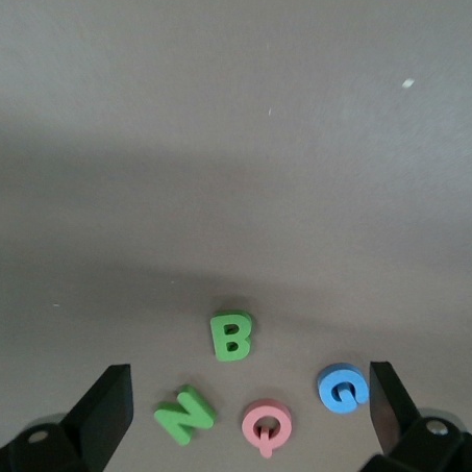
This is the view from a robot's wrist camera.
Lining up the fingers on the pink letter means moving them 3 mm to the right and 94 mm down.
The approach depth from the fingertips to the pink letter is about 91 mm.
